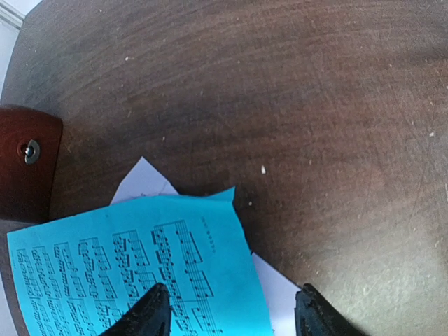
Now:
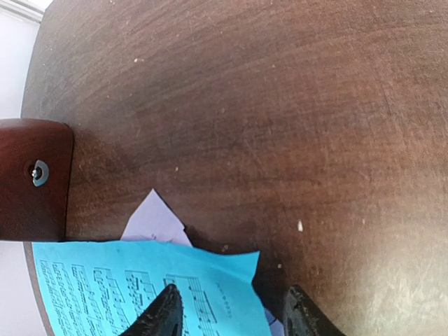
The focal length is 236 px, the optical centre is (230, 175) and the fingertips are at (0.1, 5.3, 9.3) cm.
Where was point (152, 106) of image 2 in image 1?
[143, 92]
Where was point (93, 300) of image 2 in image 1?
[76, 277]
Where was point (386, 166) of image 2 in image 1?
[322, 123]
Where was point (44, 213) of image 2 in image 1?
[30, 192]
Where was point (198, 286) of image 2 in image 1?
[184, 228]
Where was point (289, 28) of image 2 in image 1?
[250, 36]
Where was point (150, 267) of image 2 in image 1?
[139, 222]
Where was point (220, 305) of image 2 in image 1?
[205, 241]
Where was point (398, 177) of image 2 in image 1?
[332, 130]
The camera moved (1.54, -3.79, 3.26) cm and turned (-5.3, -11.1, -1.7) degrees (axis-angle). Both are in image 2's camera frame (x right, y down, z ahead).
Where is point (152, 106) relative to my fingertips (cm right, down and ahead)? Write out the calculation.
Same point in image 1: (143, 92)
Lens distortion: too large to triangulate
Depth by eye ≈ 13.8 cm
Right of the camera ≈ -4.8 cm
Down from the camera ≈ -4.3 cm
From the fingertips = (right, down, depth) - fingertips = (-4.8, -4.3, 13.8) - (0.1, 5.3, 9.3) = (-4.9, -9.6, 4.5) cm
Between the fingers? no
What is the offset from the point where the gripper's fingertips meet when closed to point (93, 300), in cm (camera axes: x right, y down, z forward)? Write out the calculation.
Same point in image 1: (76, 277)
Lens distortion: too large to triangulate
Depth by eye ≈ 15.8 cm
Right of the camera ≈ -11.6 cm
Down from the camera ≈ 10.7 cm
From the fingertips = (right, down, depth) - fingertips = (-11.6, 10.7, 15.8) - (0.1, 5.3, 9.3) = (-11.7, 5.4, 6.5) cm
Between the fingers? no
